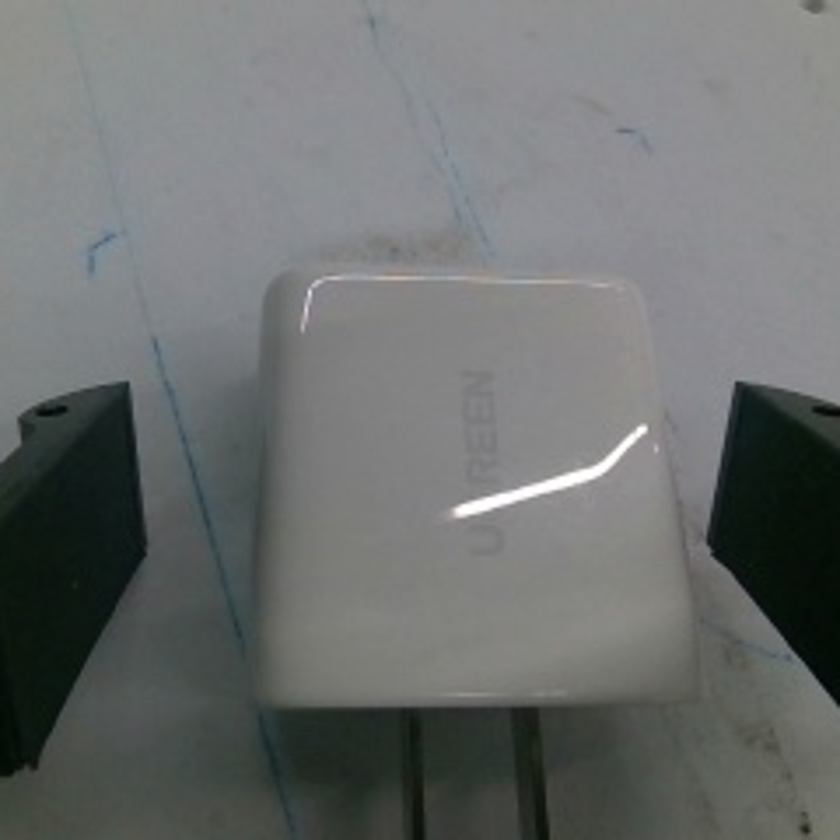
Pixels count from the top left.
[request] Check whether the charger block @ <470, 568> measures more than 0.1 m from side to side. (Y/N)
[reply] N
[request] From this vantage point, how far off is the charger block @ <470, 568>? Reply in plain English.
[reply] In camera coordinates, the charger block @ <470, 568> has a depth of 0.075 m.
